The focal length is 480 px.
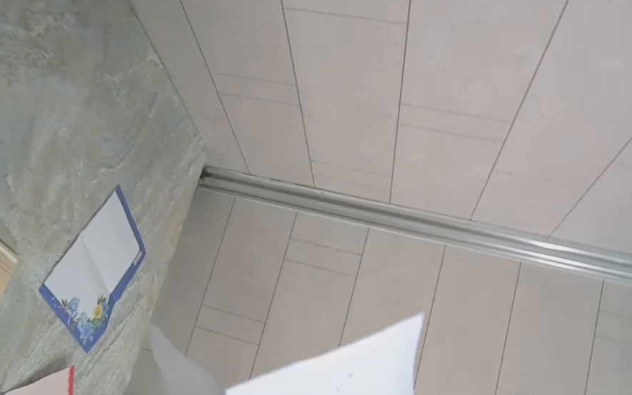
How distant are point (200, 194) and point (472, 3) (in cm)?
55.6

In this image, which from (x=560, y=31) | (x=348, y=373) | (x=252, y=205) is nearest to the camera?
(x=348, y=373)

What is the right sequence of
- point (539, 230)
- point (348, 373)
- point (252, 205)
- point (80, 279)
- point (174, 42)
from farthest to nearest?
point (252, 205), point (539, 230), point (174, 42), point (80, 279), point (348, 373)

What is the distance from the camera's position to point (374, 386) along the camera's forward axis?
0.206 meters

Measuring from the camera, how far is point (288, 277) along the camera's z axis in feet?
2.610

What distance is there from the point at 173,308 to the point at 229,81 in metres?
0.368

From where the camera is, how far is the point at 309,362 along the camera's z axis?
191 mm

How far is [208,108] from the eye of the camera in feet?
2.373

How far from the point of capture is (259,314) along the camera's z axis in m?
0.776

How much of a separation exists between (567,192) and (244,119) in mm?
444

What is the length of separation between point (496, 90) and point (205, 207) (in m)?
0.516

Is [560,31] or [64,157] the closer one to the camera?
[560,31]

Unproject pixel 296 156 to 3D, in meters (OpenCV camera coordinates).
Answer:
(-0.033, -0.052, 0.763)

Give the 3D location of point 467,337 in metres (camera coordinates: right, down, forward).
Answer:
(0.230, 0.205, 0.726)

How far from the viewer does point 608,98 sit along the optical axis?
0.510m

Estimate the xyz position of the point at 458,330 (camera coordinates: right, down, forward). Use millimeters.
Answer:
(218, 195, 732)

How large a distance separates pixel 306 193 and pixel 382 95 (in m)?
0.271

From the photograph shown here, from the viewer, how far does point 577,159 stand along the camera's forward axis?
59.2 cm

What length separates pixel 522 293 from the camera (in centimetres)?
74.4

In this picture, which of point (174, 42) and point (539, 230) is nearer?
point (174, 42)

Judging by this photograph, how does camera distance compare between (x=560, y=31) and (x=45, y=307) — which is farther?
(x=45, y=307)

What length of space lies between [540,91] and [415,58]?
0.129m

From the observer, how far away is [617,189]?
2.019ft
